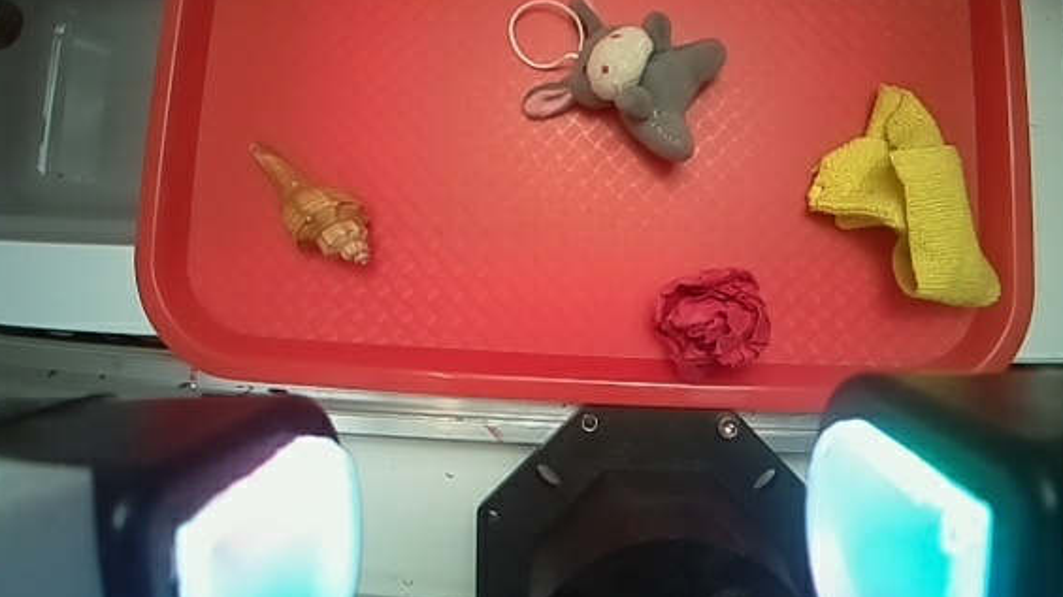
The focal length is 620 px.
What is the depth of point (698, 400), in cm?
26.7
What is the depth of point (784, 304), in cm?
28.7
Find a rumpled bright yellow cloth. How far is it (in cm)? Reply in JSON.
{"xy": [907, 196], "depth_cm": 25.0}
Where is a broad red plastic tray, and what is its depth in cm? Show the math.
Location: (368, 298)
Opposite edges: (158, 75), (1022, 102)
Apparent size = √((1022 - 158)² + (102 - 75)²) = 864 px
Actual size ≈ 41.0 cm
Depth = focal length × actual size / apparent size = 620 × 41.0 / 864 = 29.4 cm
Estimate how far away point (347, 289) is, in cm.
28.6
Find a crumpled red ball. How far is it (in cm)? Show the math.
Location: (713, 321)
Opposite edges: (660, 337), (764, 306)
Apparent size = √((764 - 660)² + (337 - 306)²) = 109 px
Actual size ≈ 4.5 cm
Depth = focal length × actual size / apparent size = 620 × 4.5 / 109 = 25.6 cm
